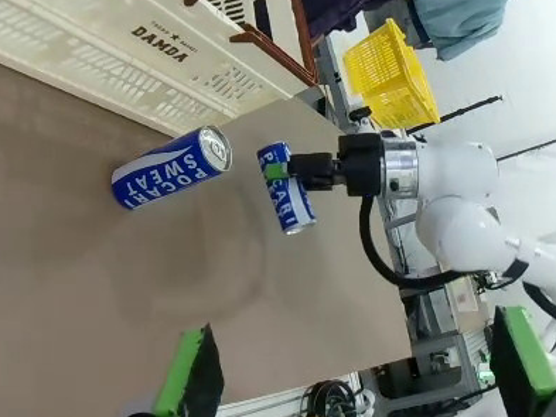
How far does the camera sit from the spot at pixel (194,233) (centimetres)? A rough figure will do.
It's roughly 66 centimetres from the lens.
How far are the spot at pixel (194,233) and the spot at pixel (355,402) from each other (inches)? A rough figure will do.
28 inches
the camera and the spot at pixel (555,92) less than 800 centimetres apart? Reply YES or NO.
YES
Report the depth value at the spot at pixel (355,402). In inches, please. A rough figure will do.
45 inches from the camera.
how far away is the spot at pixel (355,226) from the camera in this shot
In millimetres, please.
1186 millimetres or so.
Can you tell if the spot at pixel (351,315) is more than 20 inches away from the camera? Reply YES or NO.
YES
